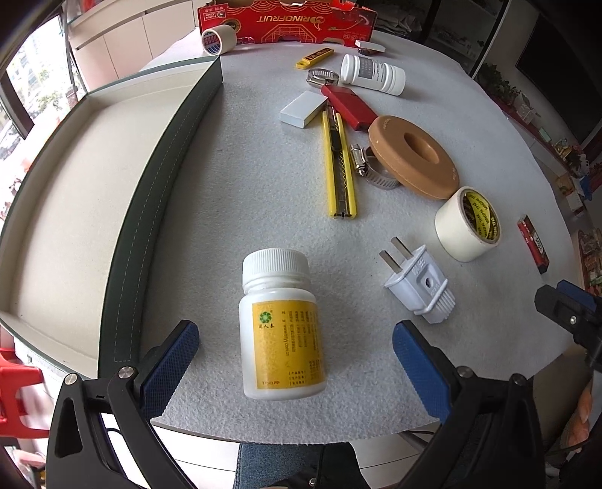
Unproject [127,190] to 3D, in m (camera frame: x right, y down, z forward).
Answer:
(-0.124, -0.049, 0.133)

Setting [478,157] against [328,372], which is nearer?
[328,372]

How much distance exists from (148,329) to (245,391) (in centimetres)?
7.2

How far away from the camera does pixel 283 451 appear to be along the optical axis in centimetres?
17.7

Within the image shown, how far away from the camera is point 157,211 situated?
0.13 meters

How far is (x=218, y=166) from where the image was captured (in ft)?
0.49

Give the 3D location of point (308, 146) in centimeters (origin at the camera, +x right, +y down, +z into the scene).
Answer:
(1.0, -8.5, 16.3)

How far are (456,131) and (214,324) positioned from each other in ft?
1.05

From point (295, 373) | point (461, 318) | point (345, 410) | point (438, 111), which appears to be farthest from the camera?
point (438, 111)

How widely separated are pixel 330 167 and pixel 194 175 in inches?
3.74

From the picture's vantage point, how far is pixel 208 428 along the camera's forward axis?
9.2 centimetres

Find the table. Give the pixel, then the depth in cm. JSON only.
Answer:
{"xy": [243, 180], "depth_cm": 14.7}

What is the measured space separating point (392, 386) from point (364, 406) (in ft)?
0.06

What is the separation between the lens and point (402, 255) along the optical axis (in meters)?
0.14

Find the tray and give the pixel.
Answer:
[75, 196]

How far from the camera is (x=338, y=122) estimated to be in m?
0.17

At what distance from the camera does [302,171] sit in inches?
6.01

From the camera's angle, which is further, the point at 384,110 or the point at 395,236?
the point at 384,110

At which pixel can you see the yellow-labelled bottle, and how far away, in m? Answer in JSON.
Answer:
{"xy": [281, 327], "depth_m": 0.082}

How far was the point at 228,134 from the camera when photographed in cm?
16.3
